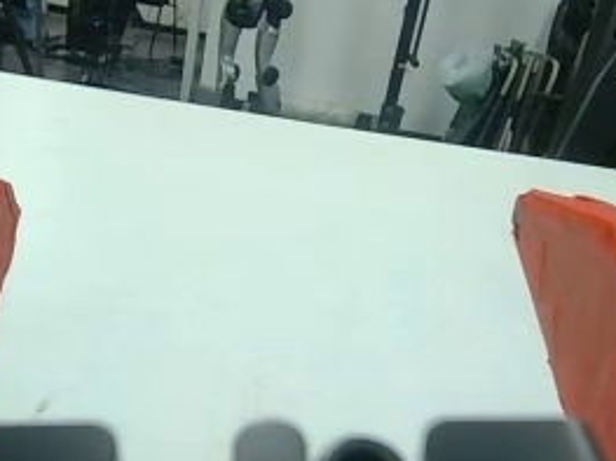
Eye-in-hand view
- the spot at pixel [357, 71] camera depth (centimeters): 359.0
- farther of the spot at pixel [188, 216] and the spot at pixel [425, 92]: spot at pixel [425, 92]
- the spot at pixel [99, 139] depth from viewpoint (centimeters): 53.4
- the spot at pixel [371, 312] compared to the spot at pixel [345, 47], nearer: spot at pixel [371, 312]
